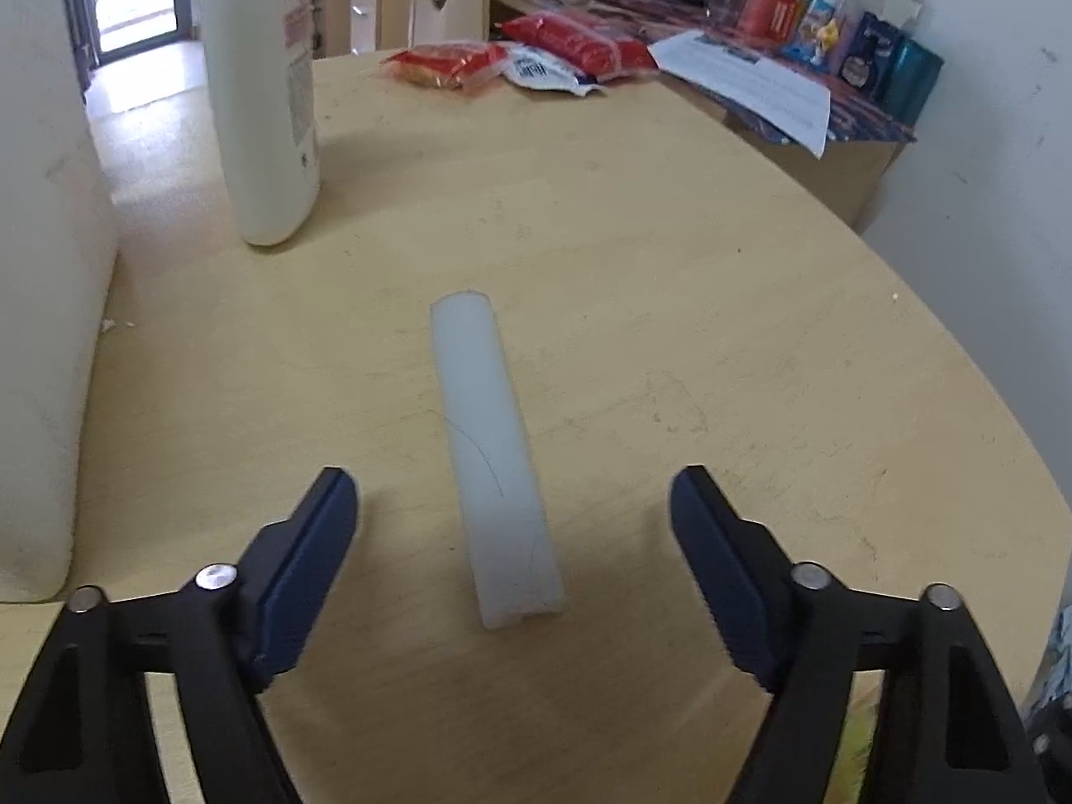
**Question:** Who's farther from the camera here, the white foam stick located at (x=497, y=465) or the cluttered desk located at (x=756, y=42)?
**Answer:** cluttered desk

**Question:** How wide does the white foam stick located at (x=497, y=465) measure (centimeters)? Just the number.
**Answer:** 2.3

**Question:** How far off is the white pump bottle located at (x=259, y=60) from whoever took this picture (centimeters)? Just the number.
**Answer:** 13.9

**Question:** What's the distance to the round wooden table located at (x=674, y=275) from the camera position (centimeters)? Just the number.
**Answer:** 22.0

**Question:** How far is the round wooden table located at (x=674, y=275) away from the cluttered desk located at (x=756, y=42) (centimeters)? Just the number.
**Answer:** 71.4

